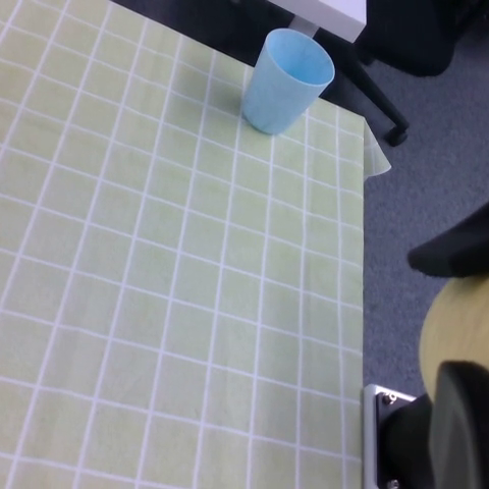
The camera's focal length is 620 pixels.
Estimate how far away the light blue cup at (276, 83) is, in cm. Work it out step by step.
Physical size ≈ 11.4 cm
Edges: (246, 119), (314, 41)
Size in pixels = √((314 − 246)² + (119 − 41)²) = 103 px
Distance from the camera = focal length × physical size ÷ size in pixels = 620 × 11.4 ÷ 103 = 68.6 cm
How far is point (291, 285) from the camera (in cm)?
60.6
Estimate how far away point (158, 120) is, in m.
0.665
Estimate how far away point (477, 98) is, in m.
2.859
